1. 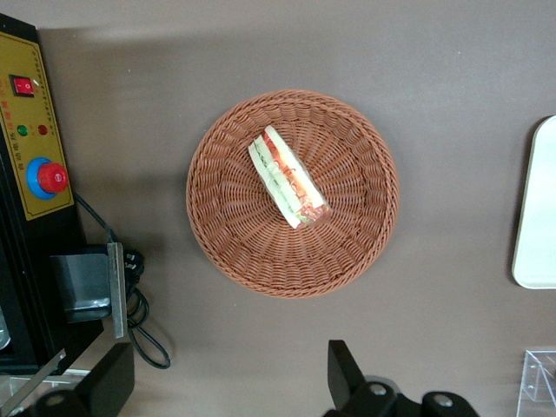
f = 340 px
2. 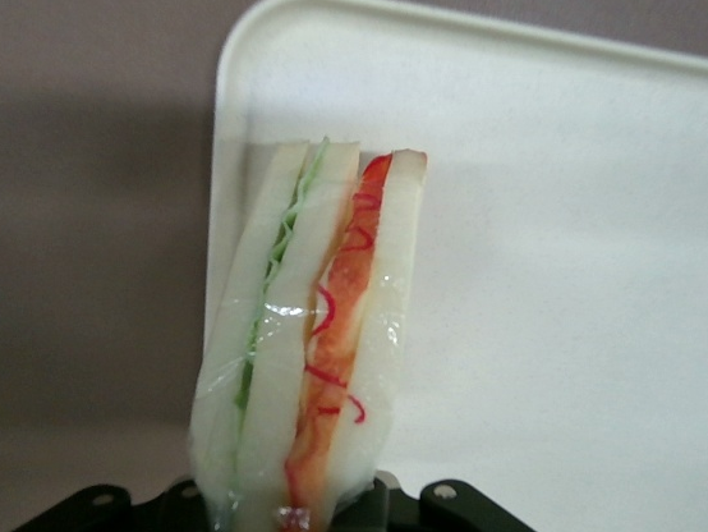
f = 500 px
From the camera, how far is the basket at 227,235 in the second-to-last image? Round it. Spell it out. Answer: Twenty inches.
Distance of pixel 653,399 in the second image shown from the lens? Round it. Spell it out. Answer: Nine inches.
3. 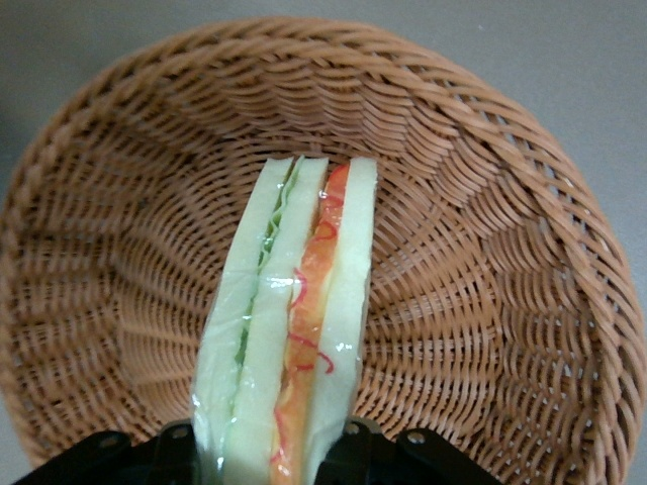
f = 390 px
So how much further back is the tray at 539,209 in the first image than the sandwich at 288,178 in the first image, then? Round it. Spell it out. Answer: Three inches.
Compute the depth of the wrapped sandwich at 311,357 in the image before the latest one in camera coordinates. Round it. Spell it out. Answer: Four inches.
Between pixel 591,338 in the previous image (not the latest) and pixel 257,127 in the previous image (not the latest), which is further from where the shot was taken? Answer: Pixel 591,338 in the previous image (not the latest).
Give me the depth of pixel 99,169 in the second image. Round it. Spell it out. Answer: Eight inches.
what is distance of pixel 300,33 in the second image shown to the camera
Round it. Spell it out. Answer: Seven inches.
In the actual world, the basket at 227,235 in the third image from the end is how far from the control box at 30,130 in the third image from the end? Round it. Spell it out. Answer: Twelve inches.
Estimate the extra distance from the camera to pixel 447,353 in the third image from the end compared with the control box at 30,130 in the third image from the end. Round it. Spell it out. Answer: Five inches.
